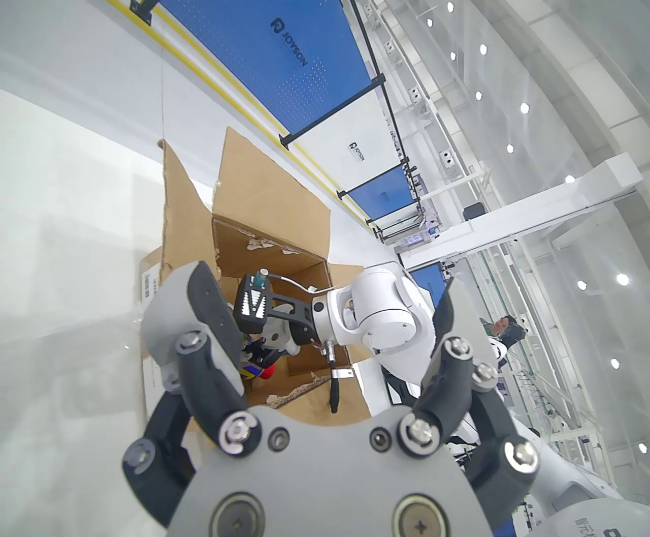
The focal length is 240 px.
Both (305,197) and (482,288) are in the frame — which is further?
(482,288)

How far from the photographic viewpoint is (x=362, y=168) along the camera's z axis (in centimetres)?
319.0

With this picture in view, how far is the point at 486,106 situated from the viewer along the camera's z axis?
6490mm

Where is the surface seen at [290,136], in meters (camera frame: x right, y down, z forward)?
(-0.417, -1.347, 2.446)

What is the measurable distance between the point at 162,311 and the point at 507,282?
8430mm

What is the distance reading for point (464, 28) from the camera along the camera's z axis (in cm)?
611.5

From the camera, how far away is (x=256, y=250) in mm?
417

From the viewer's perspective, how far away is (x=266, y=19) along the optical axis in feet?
4.987

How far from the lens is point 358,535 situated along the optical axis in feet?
0.168

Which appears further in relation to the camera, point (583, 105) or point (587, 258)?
point (587, 258)

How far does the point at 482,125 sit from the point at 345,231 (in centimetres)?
614.3

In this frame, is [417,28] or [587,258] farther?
[417,28]

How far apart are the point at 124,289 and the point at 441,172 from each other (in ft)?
24.185

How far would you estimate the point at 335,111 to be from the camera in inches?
90.60

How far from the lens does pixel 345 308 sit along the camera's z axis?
0.339 meters

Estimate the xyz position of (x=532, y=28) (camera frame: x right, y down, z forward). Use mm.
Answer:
(4574, -5460, 4784)

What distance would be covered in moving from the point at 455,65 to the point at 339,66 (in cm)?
729.0
